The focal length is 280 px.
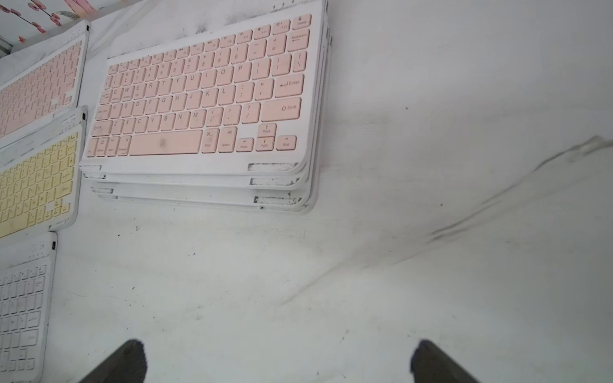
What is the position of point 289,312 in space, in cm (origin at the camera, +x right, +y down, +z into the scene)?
(-1.3, 7.7, 18.6)

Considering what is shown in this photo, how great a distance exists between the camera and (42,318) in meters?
0.26

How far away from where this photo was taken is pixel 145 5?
0.35 meters

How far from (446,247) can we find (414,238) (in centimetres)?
1.7

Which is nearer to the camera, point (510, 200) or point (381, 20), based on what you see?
point (510, 200)

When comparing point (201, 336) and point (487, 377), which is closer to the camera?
point (487, 377)

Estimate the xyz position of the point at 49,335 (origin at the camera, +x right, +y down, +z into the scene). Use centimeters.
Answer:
(-26.9, 14.1, 25.5)

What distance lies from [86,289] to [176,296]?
0.12 meters

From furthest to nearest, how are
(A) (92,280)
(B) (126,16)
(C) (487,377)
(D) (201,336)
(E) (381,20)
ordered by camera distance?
(B) (126,16)
(A) (92,280)
(E) (381,20)
(D) (201,336)
(C) (487,377)

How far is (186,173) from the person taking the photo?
8.31 inches

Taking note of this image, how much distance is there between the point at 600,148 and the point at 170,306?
0.29 m

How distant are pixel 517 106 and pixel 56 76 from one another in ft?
1.77

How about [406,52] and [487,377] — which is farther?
[406,52]

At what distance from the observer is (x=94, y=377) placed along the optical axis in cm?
6.7

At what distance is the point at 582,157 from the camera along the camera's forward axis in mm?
163

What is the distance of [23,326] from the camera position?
0.27m

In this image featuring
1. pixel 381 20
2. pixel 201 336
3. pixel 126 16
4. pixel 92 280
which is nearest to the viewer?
pixel 201 336

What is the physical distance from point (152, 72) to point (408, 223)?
9.86 inches

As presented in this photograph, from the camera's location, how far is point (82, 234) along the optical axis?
0.908 feet

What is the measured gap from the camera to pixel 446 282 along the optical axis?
0.17 meters

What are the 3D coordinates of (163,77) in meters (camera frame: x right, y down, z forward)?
(-0.132, -0.097, 0.242)

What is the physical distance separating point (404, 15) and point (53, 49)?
1.675ft

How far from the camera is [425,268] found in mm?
170
